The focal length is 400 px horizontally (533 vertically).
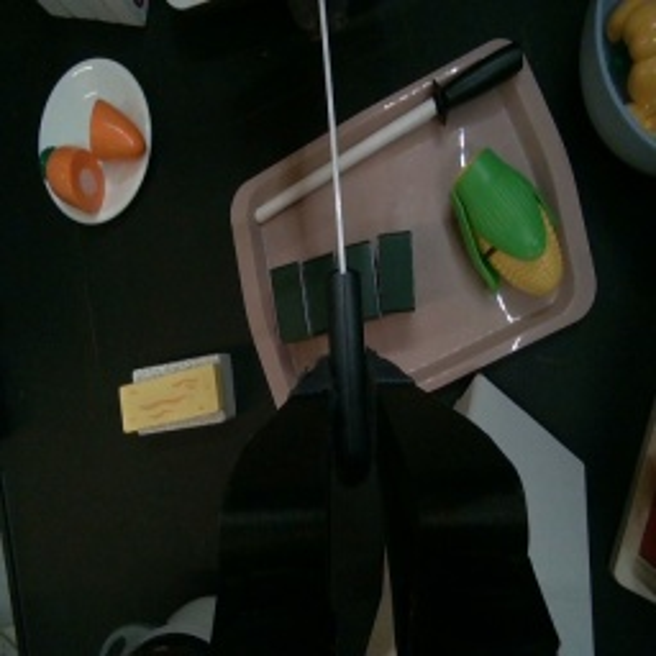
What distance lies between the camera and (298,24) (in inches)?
11.49

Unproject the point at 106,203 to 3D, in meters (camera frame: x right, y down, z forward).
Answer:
(-0.174, -0.071, 0.311)

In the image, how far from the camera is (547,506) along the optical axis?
20.5 cm

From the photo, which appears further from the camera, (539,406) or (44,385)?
(44,385)

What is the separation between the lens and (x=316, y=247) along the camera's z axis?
0.936 feet

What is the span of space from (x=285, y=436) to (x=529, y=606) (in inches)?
2.04

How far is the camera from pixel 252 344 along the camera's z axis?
294 millimetres

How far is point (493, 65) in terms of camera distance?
0.247m

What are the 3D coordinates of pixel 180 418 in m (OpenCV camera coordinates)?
(-0.101, 0.047, 0.270)

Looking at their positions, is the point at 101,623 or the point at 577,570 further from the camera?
the point at 101,623

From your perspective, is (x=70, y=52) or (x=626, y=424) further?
(x=70, y=52)

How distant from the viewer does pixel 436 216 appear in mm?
271

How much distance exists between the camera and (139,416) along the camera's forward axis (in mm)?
276

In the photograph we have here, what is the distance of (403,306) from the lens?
9.49 inches

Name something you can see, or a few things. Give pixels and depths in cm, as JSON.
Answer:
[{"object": "pink tray", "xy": [541, 160], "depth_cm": 25.5}]

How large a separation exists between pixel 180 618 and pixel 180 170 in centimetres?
23.8

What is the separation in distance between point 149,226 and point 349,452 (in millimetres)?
258

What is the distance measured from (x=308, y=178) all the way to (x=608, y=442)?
235 millimetres
